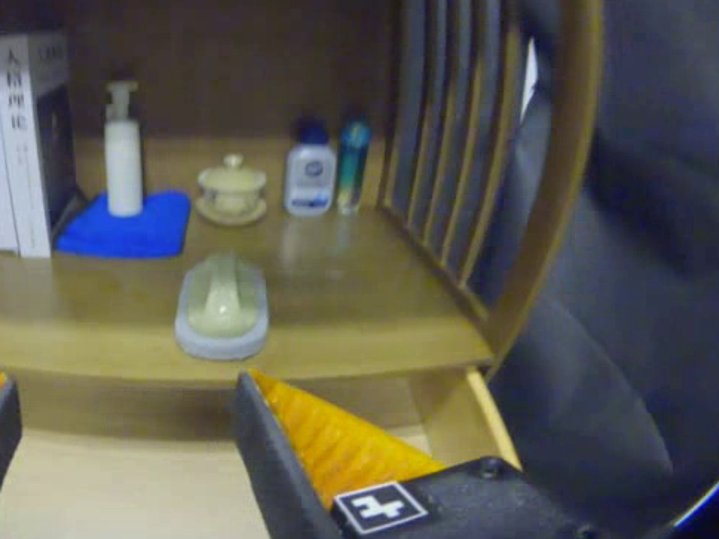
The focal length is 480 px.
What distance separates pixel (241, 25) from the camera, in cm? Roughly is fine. Maybe 49 centimeters.
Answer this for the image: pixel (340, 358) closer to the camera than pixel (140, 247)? Yes.
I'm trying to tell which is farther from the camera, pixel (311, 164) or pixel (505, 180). Looks like pixel (505, 180).
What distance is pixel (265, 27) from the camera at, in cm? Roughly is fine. I'd say 50 centimeters.
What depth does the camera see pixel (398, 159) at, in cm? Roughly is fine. It's about 63 centimeters away.
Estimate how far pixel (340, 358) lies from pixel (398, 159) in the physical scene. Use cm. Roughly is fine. Looks like 35 centimeters.
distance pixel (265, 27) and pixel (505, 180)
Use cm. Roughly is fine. Approximately 70 centimeters.
